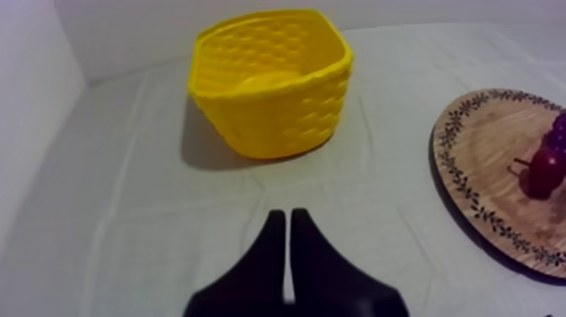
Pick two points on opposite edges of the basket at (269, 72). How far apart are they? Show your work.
True span ≈ 18.1 cm
Edge pixels: (189, 84), (347, 84)
Span in pixels = 347 − 189 = 158 px
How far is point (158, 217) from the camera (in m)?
0.369
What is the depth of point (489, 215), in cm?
29.1
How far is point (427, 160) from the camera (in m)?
0.373
